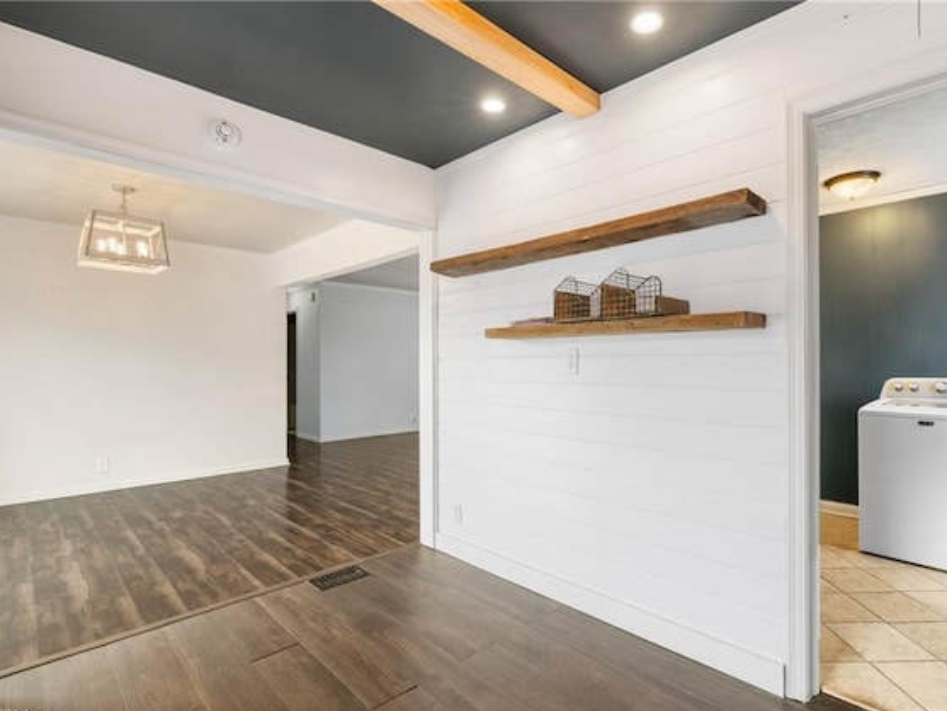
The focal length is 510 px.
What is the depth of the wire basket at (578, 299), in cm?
251.4
